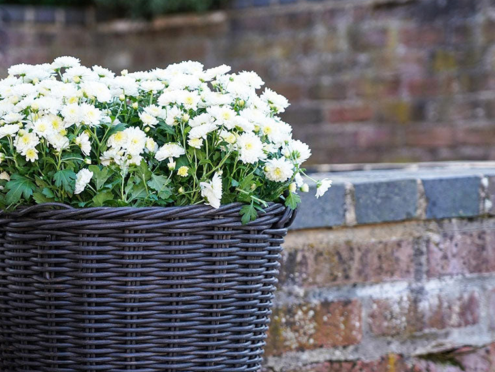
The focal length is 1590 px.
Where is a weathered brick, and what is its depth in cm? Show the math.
Pixel: (349, 263)
Endpoints: (281, 269), (413, 257)
Span in the image = √((413 - 281)² + (269 - 257)²) = 133 px
Actual span ≈ 20.3 cm
Distance = focal length · actual span / span in the image = 1590 · 20.3 / 133 = 242.7 cm
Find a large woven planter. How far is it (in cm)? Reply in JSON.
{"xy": [128, 342], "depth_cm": 194.5}
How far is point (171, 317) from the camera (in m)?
1.945
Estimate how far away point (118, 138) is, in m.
1.907
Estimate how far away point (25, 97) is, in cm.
195.6
